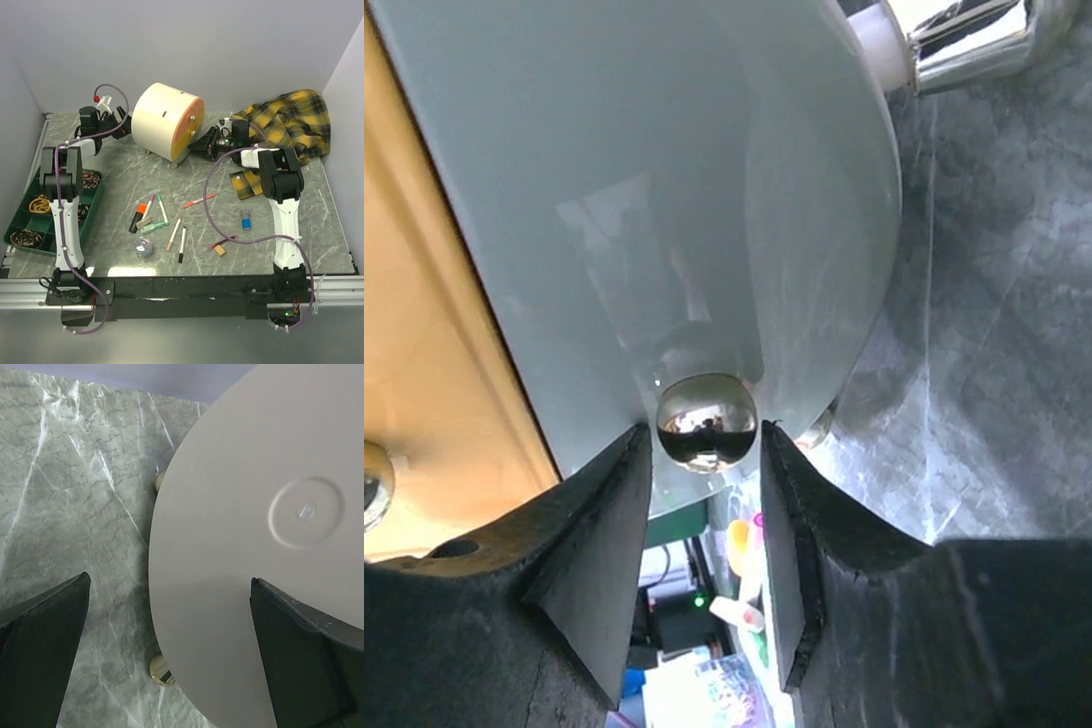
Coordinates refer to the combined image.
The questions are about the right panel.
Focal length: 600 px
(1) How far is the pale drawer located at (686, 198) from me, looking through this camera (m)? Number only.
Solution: 0.098
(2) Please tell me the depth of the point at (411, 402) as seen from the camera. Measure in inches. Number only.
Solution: 4.6
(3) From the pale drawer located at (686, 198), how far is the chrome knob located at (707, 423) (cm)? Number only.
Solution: 5.2
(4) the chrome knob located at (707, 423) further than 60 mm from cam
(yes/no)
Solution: Yes.
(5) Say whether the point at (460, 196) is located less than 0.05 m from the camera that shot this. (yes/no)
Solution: No.
